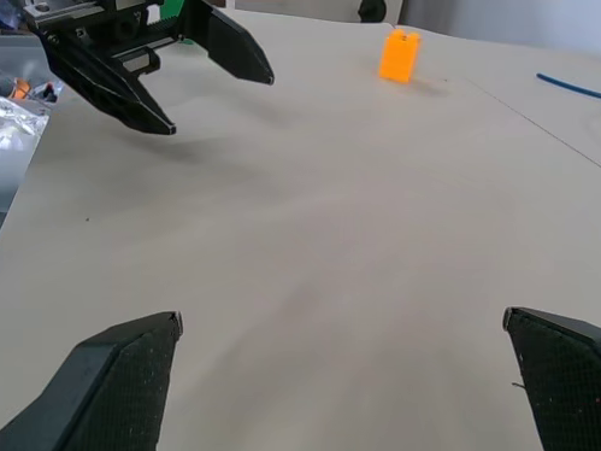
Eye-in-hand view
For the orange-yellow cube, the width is 3.5 cm.
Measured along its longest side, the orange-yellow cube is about 4.9 cm.
